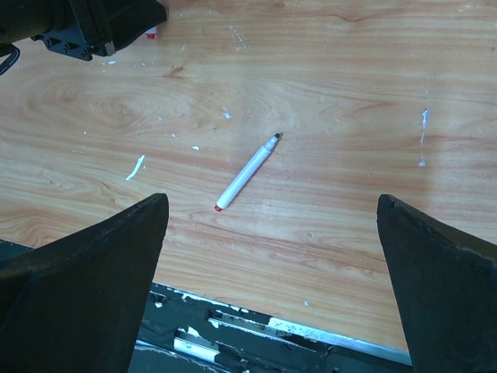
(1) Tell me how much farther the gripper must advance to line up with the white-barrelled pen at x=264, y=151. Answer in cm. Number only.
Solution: 10.6
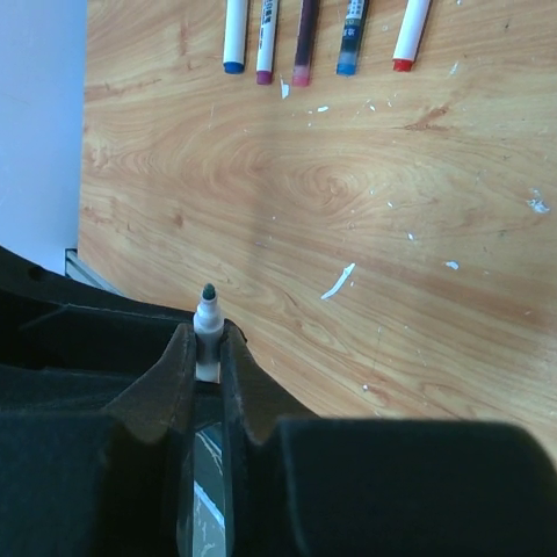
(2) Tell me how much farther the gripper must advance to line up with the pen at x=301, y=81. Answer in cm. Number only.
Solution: 19.6
